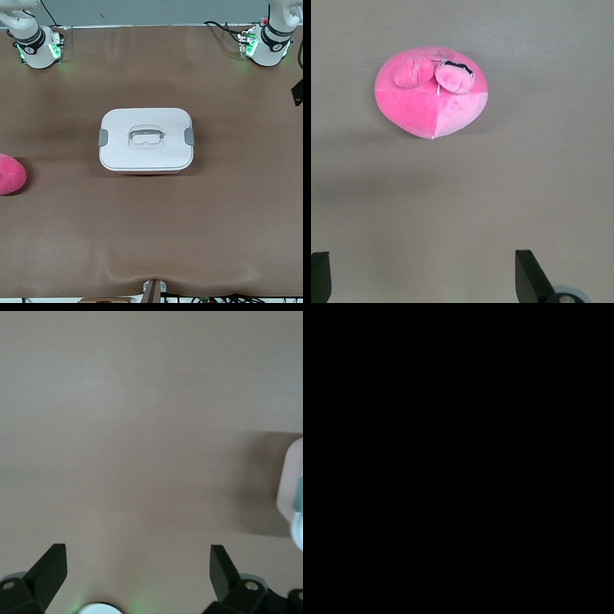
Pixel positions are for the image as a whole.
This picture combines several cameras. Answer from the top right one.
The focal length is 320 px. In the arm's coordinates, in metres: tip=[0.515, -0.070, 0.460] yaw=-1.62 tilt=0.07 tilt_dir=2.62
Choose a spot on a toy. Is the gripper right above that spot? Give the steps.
Toy: at (433, 92)
Where the gripper would land: (443, 132)
Gap right in the image ≈ -0.009 m
Gap up in the image ≈ 0.079 m
Image right, in the arm's axes = (cos(yaw), sin(yaw)) = (cos(-1.62), sin(-1.62)) = (-0.049, -0.999)
Image up, in the arm's axes = (-sin(yaw), cos(yaw)) = (0.999, -0.049)
Move = gap right · image right + gap up · image up = -0.009 · (-0.049, -0.999) + 0.079 · (0.999, -0.049) = (0.079, 0.005) m
Goal = tip + move = (0.515, -0.070) + (0.079, 0.005) = (0.594, -0.065) m
Distance to move = √(0.079² + 0.005²) = 0.079 m
Lined up (within 0.02 m)? 0.079 ≥ 0.02, so no
